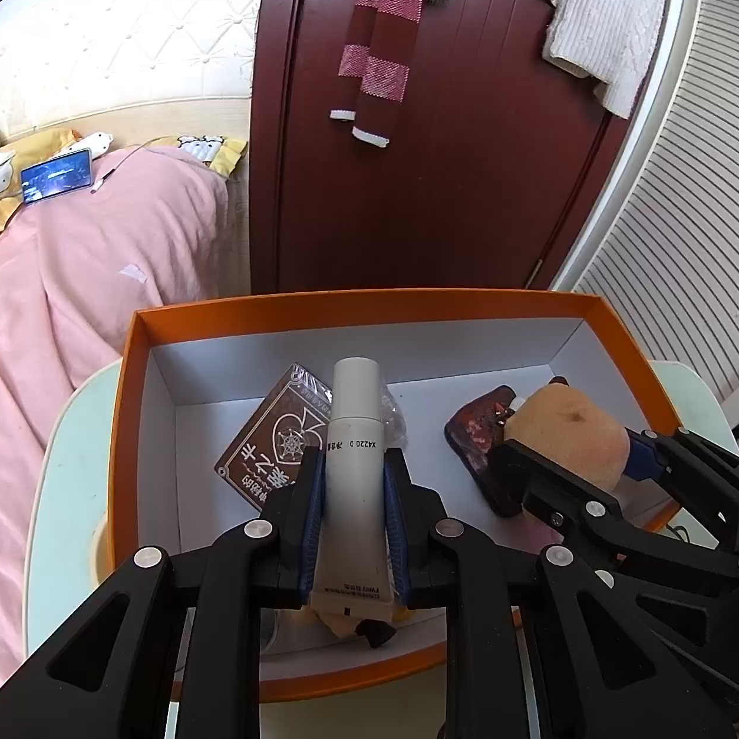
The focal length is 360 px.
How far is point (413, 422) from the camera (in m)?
0.183
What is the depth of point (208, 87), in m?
0.496
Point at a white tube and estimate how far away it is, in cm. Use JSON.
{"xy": [352, 575], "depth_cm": 9.4}
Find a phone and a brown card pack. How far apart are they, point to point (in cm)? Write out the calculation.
Phone: pixel (64, 173), depth ≈ 42.3 cm
Brown card pack: pixel (261, 461), depth ≈ 13.3 cm
Difference across the image ≈ 60.4 cm
Depth difference = 42.3 - 13.3 = 29.0 cm
Total distance = √(difference across the image² + depth difference²) = √(60.4² + 29.0²) = 67.0 cm
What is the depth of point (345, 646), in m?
0.115
